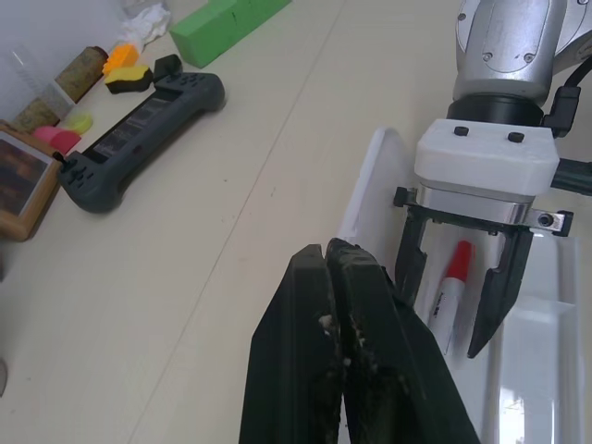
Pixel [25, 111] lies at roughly 21.0 in from the camera.
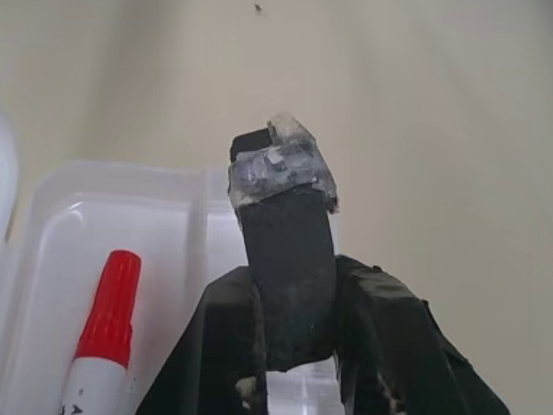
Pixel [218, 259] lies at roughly 6.5 in from the camera.
